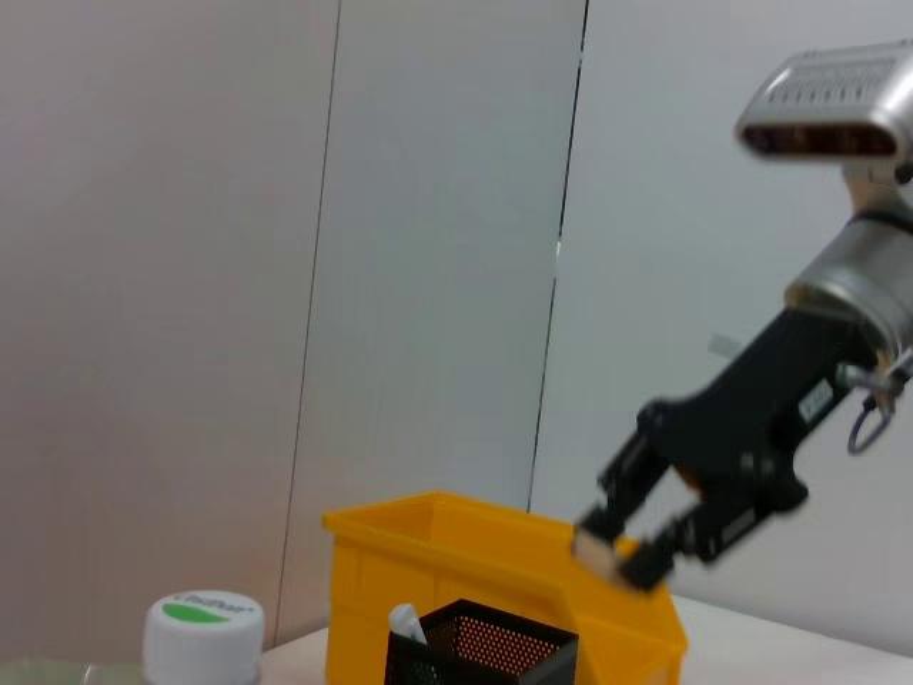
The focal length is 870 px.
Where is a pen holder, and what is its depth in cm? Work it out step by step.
Pixel: (480, 645)
Endpoints: (388, 642), (577, 642)
Size in pixels = 577 - 388 = 189 px
Real size ≈ 9.4 cm
Depth = focal length * real size / size in pixels = 870 * 9.4 / 189 = 43.3 cm
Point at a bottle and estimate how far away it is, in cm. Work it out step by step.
Pixel: (204, 635)
Endpoints: (144, 637), (263, 637)
Size in pixels = 263 - 144 = 119 px
Real size ≈ 3.1 cm
Depth = focal length * real size / size in pixels = 870 * 3.1 / 119 = 22.7 cm
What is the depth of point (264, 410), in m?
0.630
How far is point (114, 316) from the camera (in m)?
0.517
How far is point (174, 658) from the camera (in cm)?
23.1
